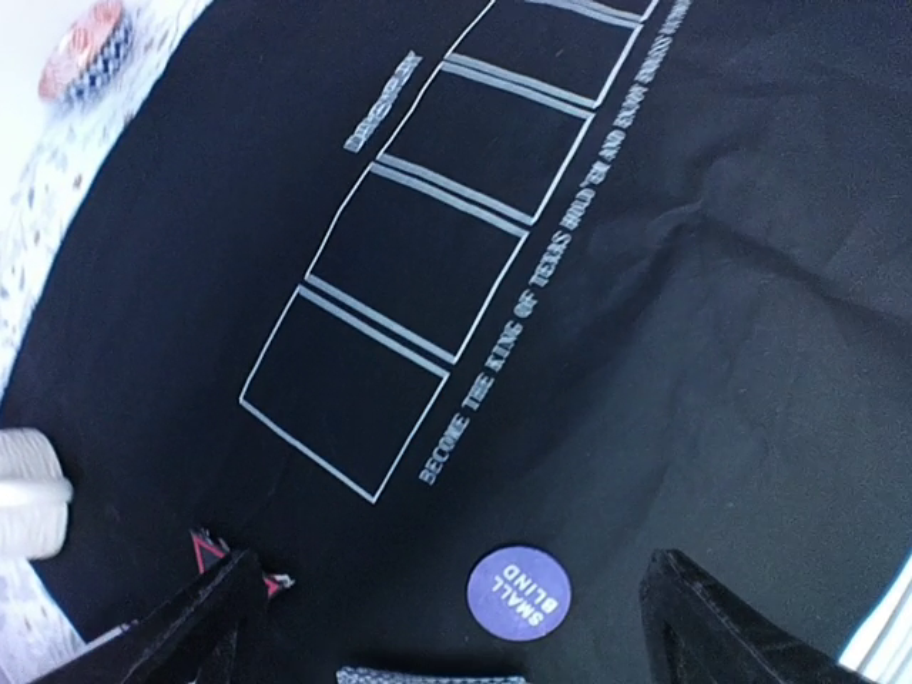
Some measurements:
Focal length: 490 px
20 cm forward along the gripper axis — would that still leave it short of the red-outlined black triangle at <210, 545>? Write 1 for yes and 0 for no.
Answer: 0
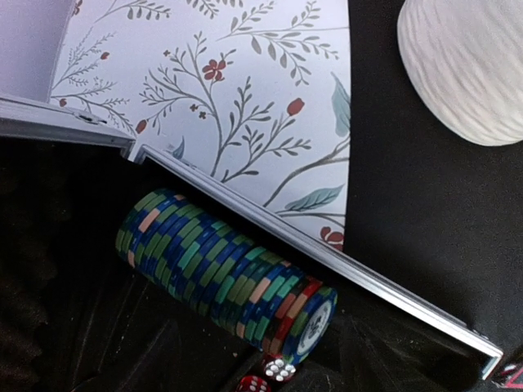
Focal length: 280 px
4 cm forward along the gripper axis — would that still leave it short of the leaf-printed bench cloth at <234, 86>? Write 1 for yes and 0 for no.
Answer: 1
